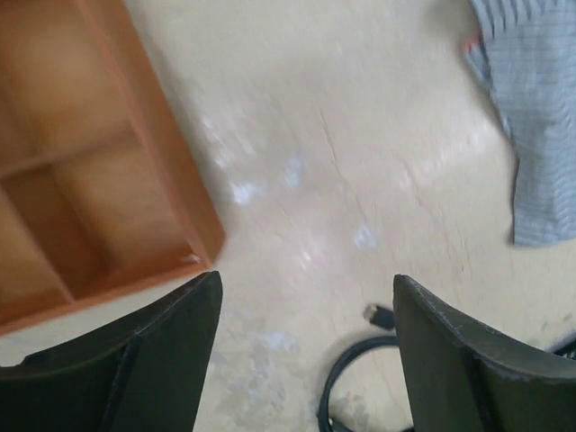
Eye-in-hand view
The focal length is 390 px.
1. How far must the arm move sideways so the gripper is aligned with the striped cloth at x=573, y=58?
right by 15.5 cm
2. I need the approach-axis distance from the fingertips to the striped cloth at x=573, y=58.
about 14.2 cm
